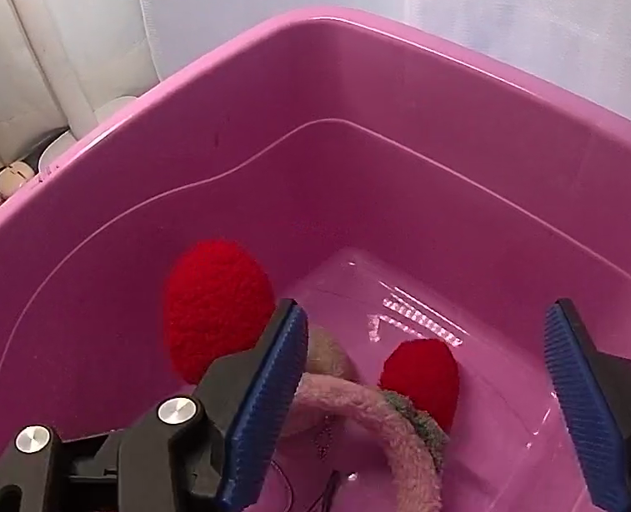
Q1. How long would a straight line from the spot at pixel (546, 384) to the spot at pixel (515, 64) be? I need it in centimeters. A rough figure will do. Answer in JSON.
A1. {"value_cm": 20}

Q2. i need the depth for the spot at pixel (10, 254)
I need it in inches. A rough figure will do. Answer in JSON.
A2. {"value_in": 8}

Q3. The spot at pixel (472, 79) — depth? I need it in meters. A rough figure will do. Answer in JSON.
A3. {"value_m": 0.21}

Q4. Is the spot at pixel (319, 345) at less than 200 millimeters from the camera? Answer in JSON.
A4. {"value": false}

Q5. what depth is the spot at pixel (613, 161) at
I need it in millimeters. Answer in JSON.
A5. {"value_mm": 177}

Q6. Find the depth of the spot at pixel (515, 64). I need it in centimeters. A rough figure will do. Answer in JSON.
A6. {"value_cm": 21}

